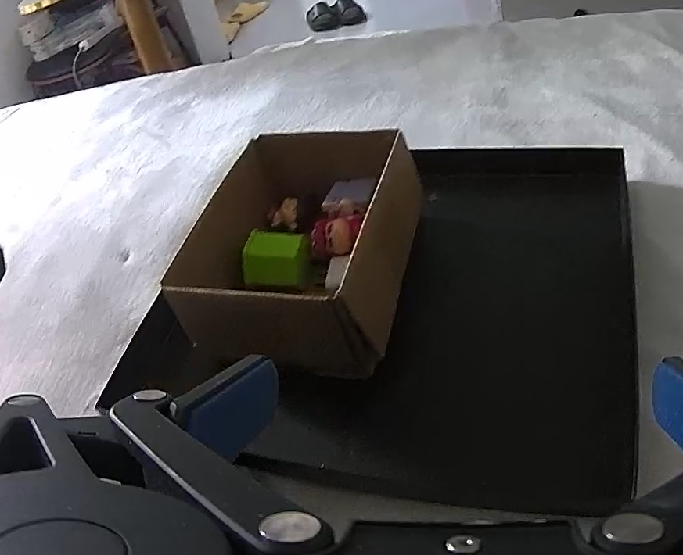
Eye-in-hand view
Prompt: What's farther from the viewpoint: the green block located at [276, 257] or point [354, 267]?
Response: The green block located at [276, 257].

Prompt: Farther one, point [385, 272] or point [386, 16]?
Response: Point [386, 16].

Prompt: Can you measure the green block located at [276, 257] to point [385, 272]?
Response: 10 cm.

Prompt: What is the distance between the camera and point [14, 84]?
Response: 173 cm.

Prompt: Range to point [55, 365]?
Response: 57 cm.

